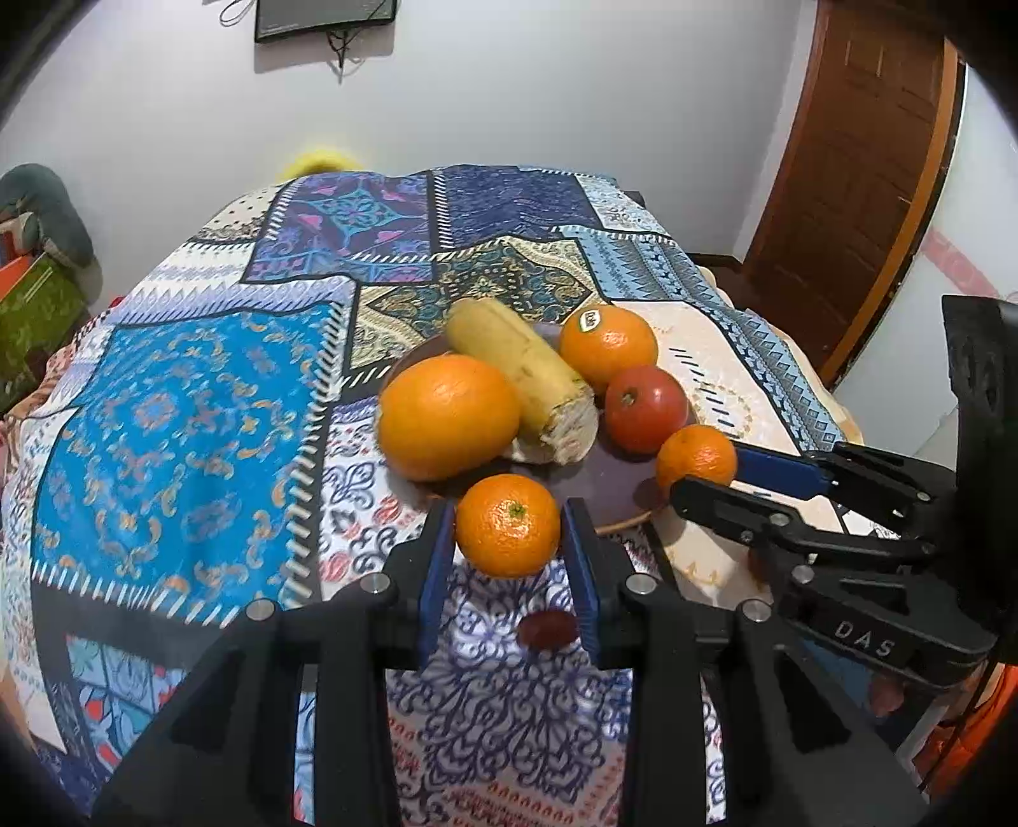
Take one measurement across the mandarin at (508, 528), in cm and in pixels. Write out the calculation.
Real size ≈ 3.2 cm
Endpoints: (508, 474), (508, 579)
Size in the image = 579 - 474 = 105 px
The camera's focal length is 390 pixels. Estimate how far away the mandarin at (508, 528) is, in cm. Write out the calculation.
Distance = focal length × real size / size in the image = 390 × 3.2 / 105 = 11.9 cm
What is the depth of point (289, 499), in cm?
17.7
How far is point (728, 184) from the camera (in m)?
1.488
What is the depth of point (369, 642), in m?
0.059
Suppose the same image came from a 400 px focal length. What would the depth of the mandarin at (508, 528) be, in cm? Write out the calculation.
Distance = focal length × real size / size in the image = 400 × 3.2 / 105 = 12.2 cm
